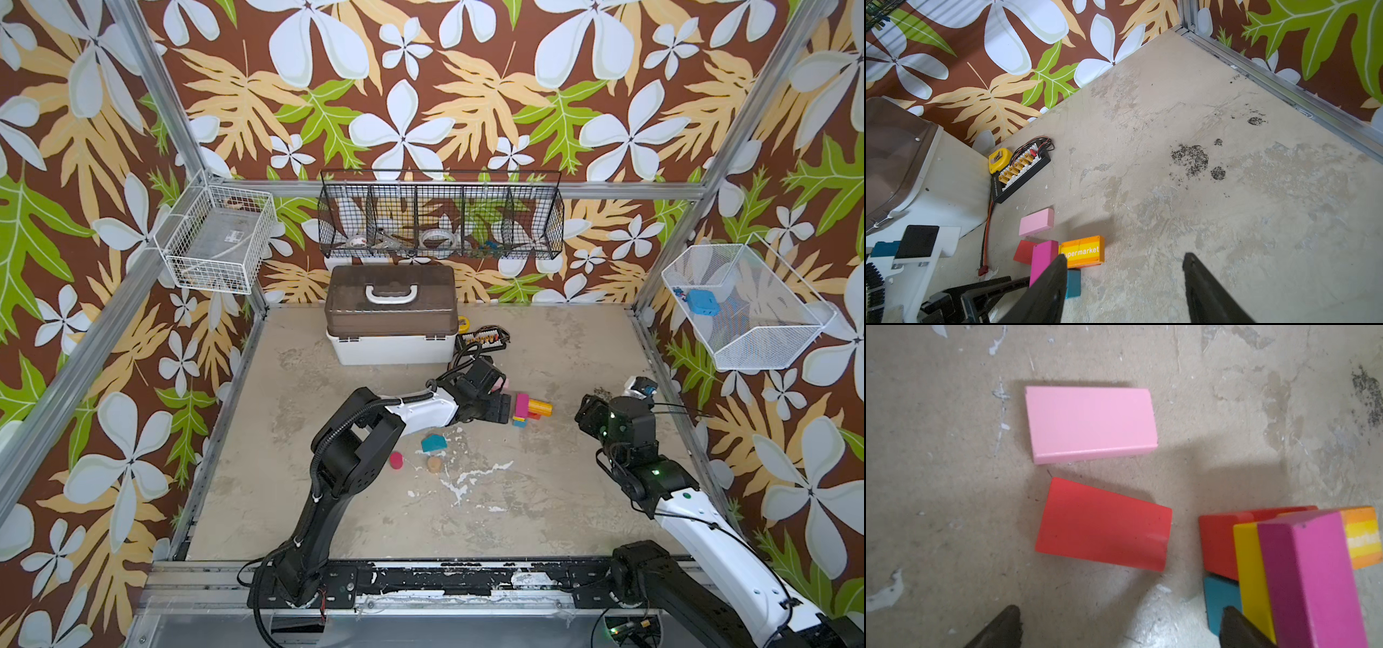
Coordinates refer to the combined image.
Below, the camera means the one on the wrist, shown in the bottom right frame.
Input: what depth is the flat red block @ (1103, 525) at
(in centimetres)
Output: 10.1
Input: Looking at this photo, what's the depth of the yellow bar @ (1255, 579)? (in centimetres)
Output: 9.7
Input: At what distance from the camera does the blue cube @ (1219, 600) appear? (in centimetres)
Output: 12.1
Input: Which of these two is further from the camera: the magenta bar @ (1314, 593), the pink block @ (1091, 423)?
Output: pink block
